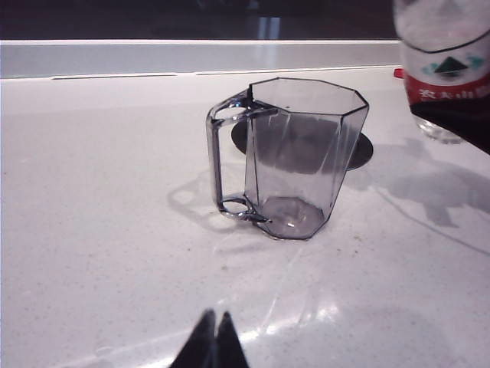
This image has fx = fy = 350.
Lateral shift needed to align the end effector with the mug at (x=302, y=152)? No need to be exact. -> right by 4 cm
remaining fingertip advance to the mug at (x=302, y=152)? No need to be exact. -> 14 cm
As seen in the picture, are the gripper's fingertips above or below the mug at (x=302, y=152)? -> below
